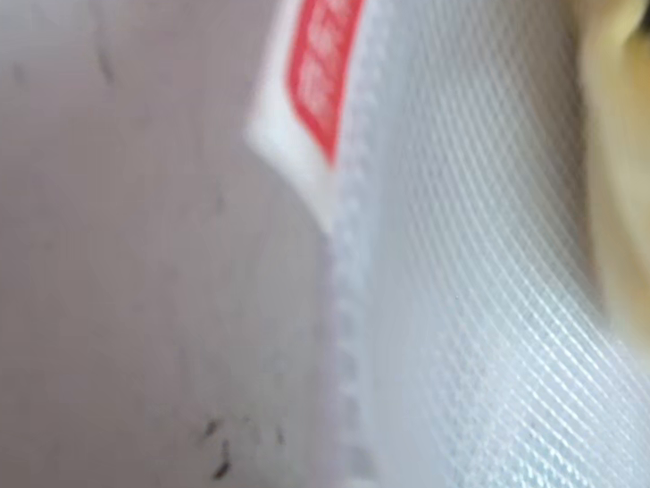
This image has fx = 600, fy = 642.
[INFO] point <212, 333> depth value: 7 cm
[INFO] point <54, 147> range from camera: 6 cm
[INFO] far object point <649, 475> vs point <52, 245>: point <649, 475>
